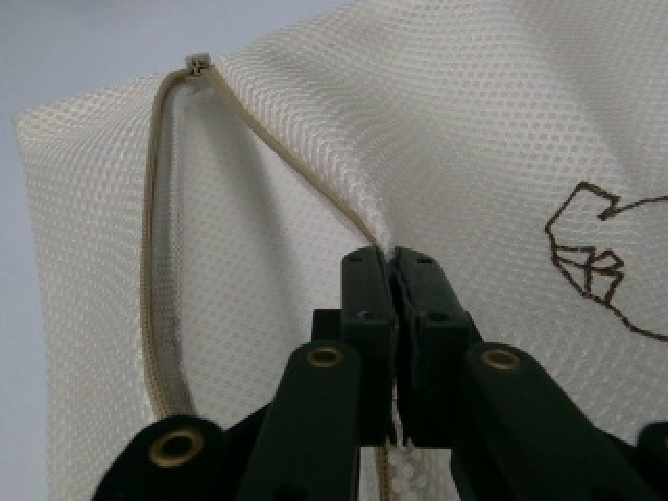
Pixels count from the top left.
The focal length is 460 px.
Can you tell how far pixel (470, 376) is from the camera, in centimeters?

About 6.7 centimeters.

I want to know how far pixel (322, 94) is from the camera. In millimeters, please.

About 176 millimeters.

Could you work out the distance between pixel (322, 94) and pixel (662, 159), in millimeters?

About 138 millimeters.

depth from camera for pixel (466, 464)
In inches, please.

About 2.7 inches.

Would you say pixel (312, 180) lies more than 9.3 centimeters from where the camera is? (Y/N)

Y.

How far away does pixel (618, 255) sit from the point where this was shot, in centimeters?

About 16.3 centimeters.

